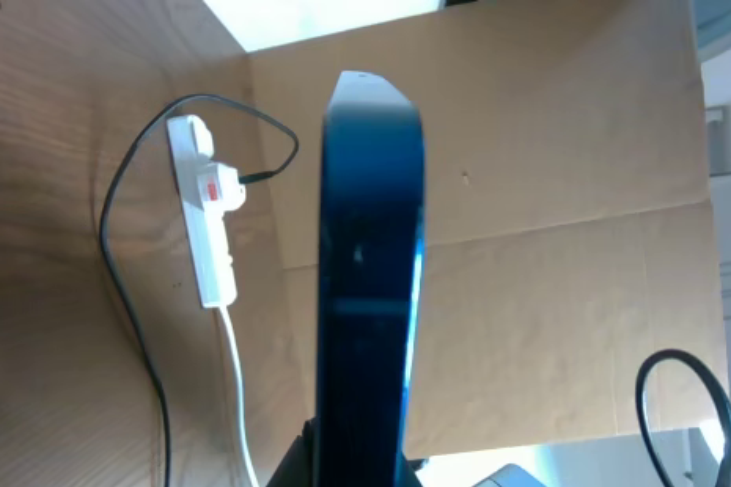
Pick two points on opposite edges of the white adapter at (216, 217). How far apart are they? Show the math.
Real size: about 20.3 cm
Endpoints: (196, 116), (233, 298)
Apparent size = sqrt((233 - 196)^2 + (298 - 116)^2) = 186 px
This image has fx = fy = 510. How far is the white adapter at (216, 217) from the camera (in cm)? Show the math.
Depth = focal length * real size / apparent size = 510 * 20.3 / 186 = 55.7 cm
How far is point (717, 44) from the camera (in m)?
2.05
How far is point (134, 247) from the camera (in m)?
0.43
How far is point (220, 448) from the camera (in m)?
0.55
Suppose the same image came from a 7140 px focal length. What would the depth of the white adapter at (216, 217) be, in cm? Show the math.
Depth = focal length * real size / apparent size = 7140 * 20.3 / 186 = 779.3 cm
